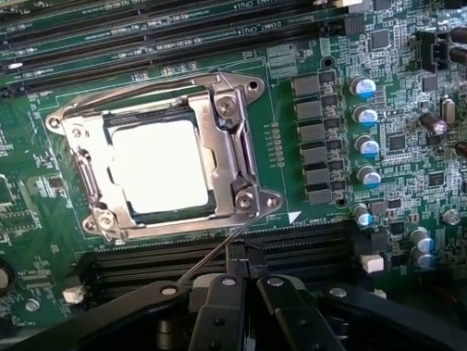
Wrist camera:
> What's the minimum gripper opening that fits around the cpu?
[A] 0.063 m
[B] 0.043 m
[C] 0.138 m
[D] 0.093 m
[B]
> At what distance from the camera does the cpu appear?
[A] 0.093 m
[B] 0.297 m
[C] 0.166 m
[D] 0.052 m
[C]
